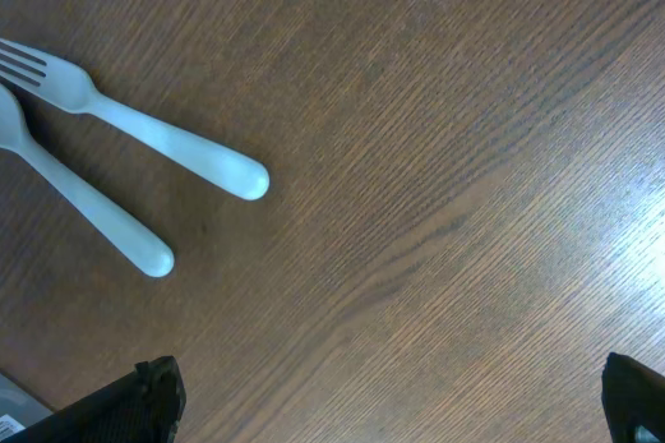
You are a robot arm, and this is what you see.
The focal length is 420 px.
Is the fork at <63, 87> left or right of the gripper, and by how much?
175 millimetres to the left
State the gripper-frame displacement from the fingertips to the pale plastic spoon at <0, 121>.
213 millimetres to the left, 30 millimetres up, 158 millimetres forward
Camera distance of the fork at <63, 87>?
223 millimetres
